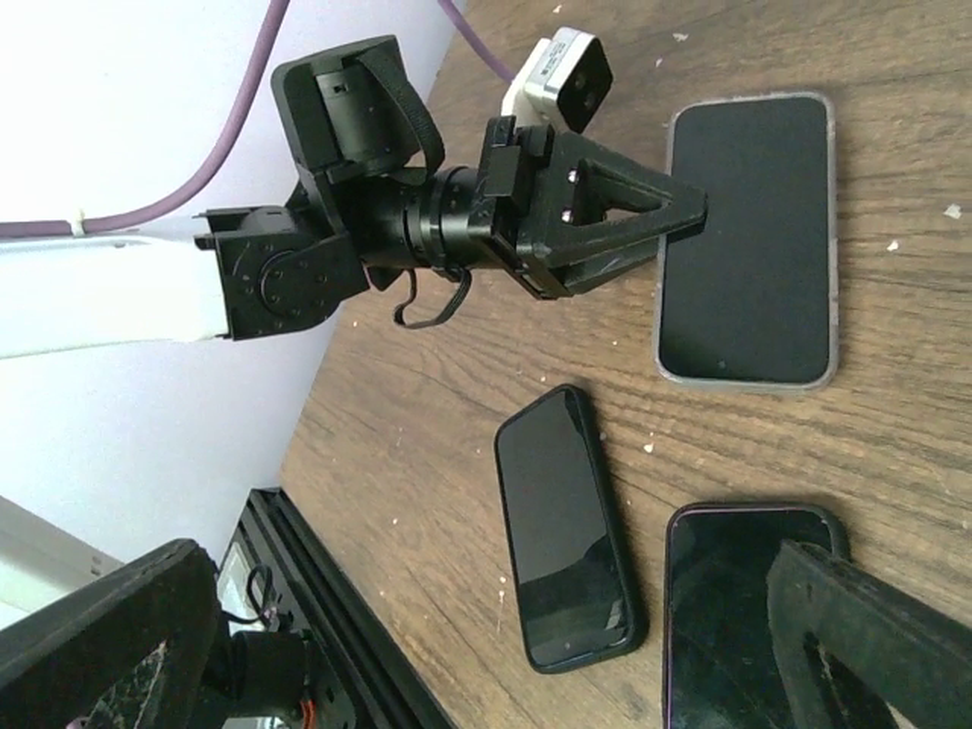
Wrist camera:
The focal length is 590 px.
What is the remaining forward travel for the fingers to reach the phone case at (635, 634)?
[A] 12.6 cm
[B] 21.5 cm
A
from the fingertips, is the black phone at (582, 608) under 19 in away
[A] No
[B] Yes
B
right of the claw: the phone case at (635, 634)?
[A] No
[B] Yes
B
